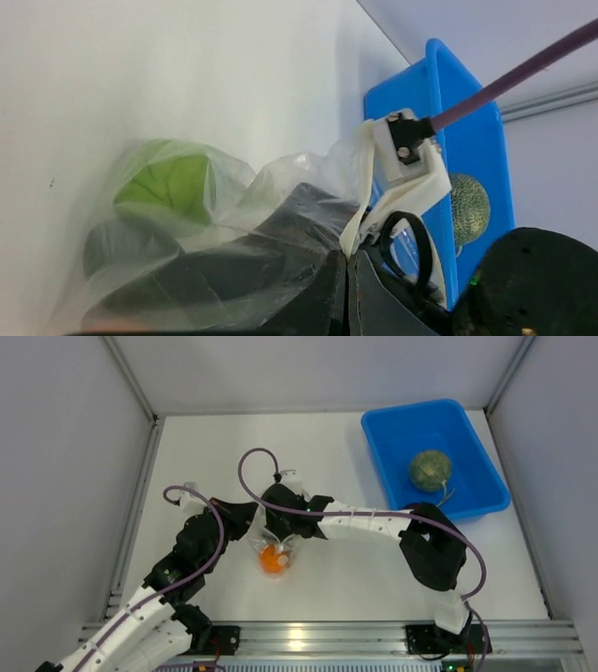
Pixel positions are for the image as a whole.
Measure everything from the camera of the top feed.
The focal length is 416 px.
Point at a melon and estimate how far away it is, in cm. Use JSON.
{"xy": [470, 207], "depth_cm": 58.7}
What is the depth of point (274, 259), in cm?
19.9
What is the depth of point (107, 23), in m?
0.313
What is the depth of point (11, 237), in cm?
24.5
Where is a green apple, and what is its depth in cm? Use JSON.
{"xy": [159, 181], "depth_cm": 29.7}
